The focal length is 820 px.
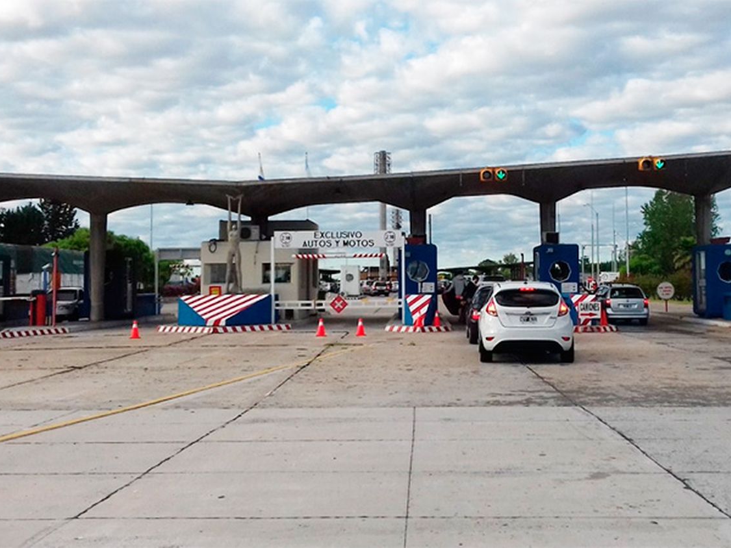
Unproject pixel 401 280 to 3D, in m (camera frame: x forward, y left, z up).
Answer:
(30.36, -1.33, -0.25)

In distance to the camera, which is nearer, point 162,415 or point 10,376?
point 162,415

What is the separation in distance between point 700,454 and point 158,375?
1054cm

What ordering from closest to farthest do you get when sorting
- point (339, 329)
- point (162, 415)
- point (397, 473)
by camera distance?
1. point (397, 473)
2. point (162, 415)
3. point (339, 329)

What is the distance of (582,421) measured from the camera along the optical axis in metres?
9.84

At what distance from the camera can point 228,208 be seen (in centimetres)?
3554

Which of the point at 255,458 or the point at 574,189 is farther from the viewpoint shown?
the point at 574,189

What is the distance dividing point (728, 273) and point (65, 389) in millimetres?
24208

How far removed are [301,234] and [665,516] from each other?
24.5 m

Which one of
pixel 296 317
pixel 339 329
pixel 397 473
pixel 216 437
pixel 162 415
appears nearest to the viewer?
pixel 397 473

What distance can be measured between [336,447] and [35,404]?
5.72 m

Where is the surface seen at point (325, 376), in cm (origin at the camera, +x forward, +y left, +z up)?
(1490, 73, -187)

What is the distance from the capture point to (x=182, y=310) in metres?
29.0

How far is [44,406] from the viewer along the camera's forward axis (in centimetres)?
1194

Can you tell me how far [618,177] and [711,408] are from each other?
76.1 ft

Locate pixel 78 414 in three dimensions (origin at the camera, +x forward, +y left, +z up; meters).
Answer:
(11.17, 3.86, -1.89)

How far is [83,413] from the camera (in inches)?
444

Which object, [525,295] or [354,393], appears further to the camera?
[525,295]

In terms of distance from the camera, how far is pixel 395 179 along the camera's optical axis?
106ft

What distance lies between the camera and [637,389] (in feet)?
41.3

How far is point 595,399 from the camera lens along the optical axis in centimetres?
1158

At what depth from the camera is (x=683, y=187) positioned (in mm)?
33299

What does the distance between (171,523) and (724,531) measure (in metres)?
3.95
